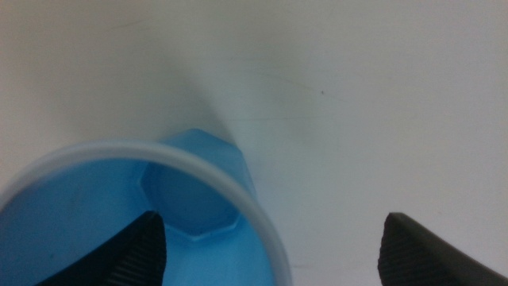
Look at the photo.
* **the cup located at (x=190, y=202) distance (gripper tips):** 44 mm
